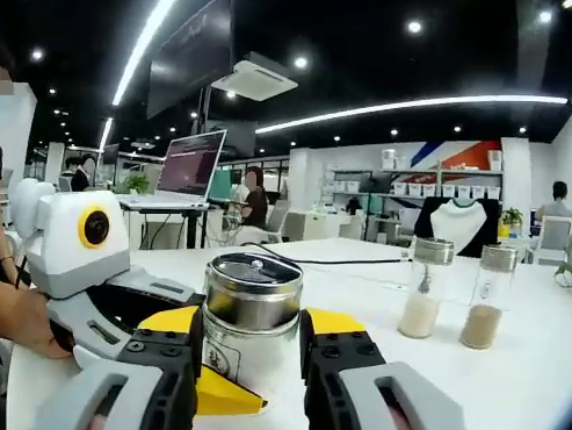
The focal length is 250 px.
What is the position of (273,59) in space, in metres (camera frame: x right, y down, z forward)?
(-0.116, -2.167, 2.950)

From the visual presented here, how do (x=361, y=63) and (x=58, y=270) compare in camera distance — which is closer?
(x=58, y=270)

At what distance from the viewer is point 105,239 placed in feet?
0.415

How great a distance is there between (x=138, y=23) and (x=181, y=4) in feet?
2.153

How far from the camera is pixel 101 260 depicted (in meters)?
0.125

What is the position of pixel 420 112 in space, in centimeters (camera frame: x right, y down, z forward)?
(268.3, -190.1, 393.7)

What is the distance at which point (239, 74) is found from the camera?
8.990 feet

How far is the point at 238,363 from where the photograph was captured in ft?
0.308

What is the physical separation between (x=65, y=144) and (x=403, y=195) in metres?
7.883

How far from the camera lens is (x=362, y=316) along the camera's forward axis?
1.047ft

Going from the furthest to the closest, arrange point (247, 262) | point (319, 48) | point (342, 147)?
point (342, 147) → point (319, 48) → point (247, 262)

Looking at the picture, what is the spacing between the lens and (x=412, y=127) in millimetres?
4605

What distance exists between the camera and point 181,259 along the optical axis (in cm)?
50.0

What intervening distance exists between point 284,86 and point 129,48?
2.305m

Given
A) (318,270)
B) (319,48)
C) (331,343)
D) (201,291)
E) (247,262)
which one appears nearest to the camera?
(331,343)

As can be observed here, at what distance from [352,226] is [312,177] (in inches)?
76.89

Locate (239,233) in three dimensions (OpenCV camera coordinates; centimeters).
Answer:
(-42.7, 16.9, 224.0)

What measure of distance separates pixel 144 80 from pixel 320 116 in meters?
3.186

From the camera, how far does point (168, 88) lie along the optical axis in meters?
0.751

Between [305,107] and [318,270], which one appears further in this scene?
[305,107]

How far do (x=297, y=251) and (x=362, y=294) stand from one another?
13.90 inches

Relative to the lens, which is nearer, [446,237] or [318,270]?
[318,270]

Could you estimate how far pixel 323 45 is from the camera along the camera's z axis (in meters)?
2.570
